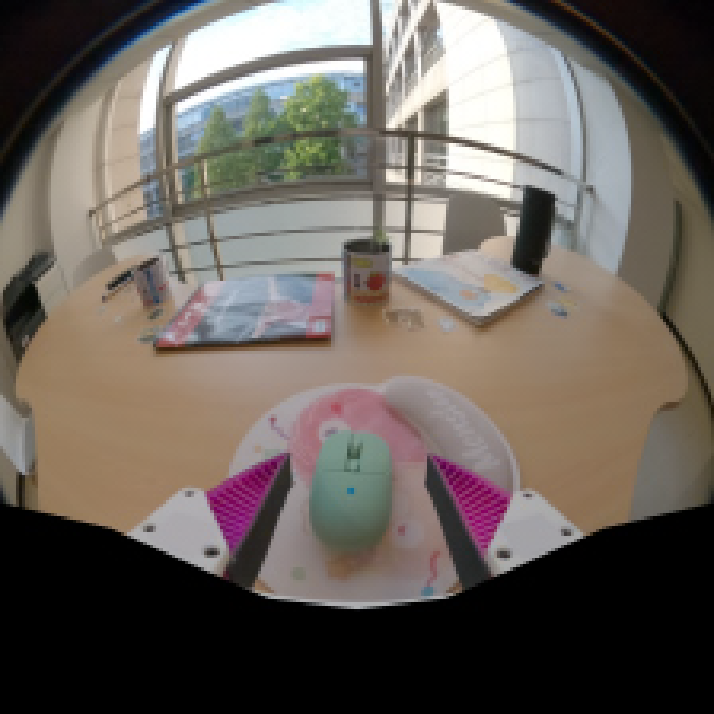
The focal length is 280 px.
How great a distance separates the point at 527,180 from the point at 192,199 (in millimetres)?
2400

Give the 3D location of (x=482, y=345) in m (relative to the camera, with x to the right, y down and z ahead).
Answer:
(0.167, -0.014, 0.346)

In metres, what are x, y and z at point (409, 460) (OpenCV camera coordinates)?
(0.044, 0.088, 0.222)

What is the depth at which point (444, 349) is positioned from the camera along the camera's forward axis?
1.119 ft

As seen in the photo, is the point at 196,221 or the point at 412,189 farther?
the point at 196,221

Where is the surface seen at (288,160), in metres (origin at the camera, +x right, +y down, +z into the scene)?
(-0.431, -1.218, 1.387)

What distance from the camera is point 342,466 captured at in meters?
0.187

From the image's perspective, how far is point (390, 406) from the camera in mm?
262

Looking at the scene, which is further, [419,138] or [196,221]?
[196,221]

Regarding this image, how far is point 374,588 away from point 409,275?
459 mm

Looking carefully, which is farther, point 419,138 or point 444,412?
point 419,138

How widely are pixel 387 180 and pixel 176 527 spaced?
5.897 feet

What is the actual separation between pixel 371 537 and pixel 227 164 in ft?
6.586

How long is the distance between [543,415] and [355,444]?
0.213 meters

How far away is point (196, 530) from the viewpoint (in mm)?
68

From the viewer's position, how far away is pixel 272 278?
1.579 feet

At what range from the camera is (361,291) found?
0.398 meters

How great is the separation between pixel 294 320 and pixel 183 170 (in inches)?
79.41

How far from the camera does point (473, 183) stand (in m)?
1.441

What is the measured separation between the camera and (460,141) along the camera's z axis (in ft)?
3.894

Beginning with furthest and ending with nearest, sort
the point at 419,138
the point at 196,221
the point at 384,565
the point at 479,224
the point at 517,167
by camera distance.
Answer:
the point at 196,221 > the point at 517,167 > the point at 419,138 > the point at 479,224 > the point at 384,565

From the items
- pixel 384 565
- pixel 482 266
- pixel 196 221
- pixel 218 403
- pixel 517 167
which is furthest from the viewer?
pixel 196 221

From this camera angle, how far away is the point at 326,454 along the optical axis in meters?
0.199
